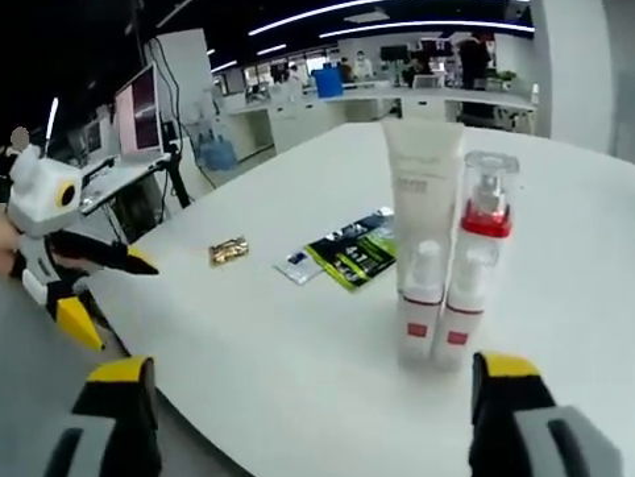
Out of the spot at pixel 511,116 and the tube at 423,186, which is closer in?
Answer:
The tube at 423,186
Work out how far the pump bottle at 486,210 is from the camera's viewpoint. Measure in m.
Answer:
Around 0.159 metres
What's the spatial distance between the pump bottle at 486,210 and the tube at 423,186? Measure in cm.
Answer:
Around 4.9 centimetres
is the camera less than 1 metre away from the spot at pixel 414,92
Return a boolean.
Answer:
False
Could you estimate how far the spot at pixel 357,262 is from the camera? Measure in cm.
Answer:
Around 34.6 centimetres
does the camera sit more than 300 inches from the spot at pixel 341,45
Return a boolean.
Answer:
False
